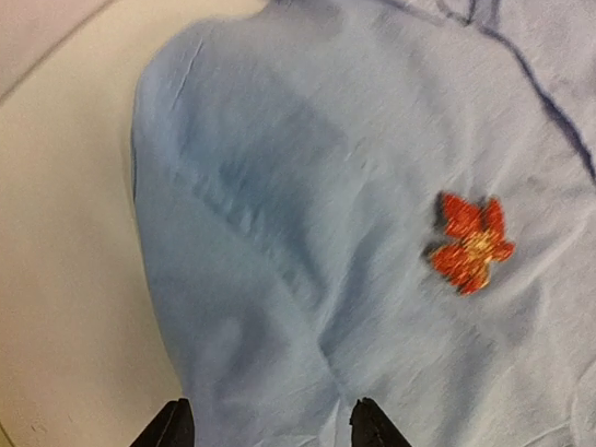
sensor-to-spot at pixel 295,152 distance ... 16.2 cm.
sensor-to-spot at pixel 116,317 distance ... 15.4 cm.
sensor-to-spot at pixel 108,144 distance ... 16.7 cm.
